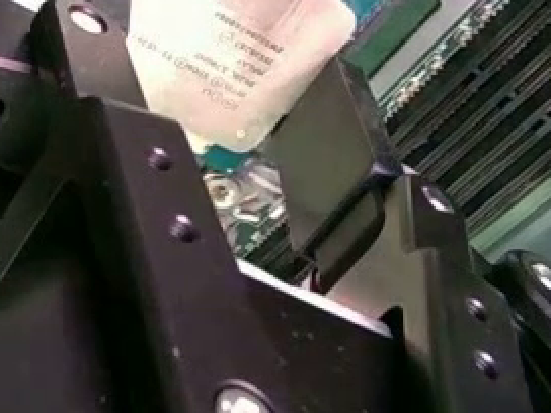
the spot at pixel <67, 164>/the spot at pixel <252, 65> closer to camera: spot at pixel <67, 164>
the spot at pixel <17, 203> depth value (cm): 10.0
closest to lens, the spot at pixel <327, 193> or the spot at pixel <379, 280>: spot at pixel <379, 280>
the spot at pixel <337, 126> distance to camera (cm): 14.8
the spot at pixel <379, 280>–the spot at pixel <327, 193> distance (cm): 2.8
